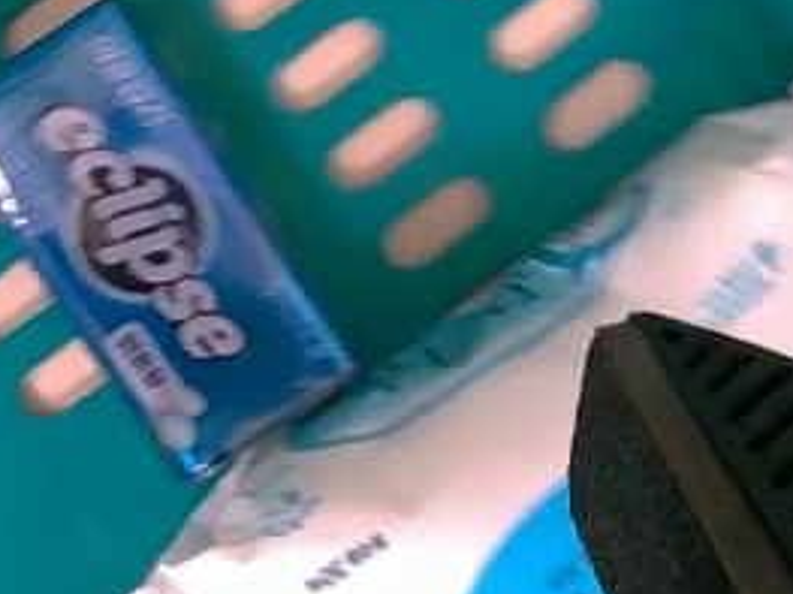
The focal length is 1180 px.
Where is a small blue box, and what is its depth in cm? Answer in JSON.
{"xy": [94, 164], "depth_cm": 19.7}
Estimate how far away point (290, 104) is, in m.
0.22
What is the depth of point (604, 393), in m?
0.11
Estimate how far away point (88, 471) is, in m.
0.23
